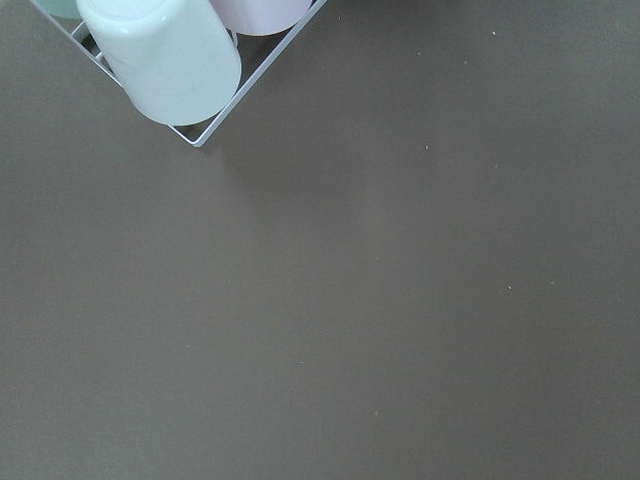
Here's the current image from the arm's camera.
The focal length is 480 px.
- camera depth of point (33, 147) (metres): 0.386
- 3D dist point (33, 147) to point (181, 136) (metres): 0.120
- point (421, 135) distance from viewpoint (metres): 0.391
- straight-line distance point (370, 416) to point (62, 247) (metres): 0.284
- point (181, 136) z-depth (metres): 0.385
